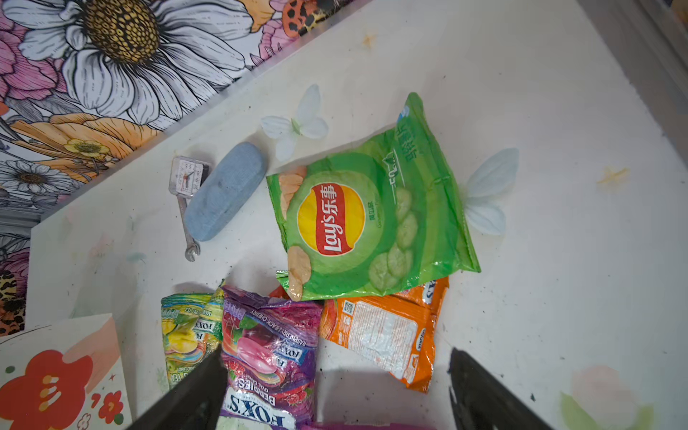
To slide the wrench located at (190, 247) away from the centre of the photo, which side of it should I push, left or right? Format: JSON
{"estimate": "right"}

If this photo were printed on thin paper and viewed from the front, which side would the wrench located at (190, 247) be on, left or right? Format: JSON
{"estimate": "left"}

